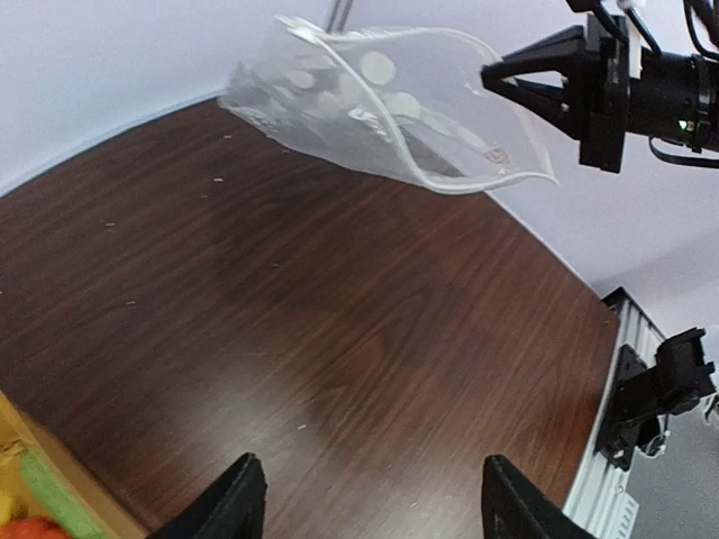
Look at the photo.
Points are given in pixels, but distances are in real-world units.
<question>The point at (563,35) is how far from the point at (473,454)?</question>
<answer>35.7 centimeters.</answer>
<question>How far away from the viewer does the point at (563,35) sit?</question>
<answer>18.3 centimeters.</answer>
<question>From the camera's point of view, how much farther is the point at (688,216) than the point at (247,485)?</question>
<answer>34.5 centimeters.</answer>
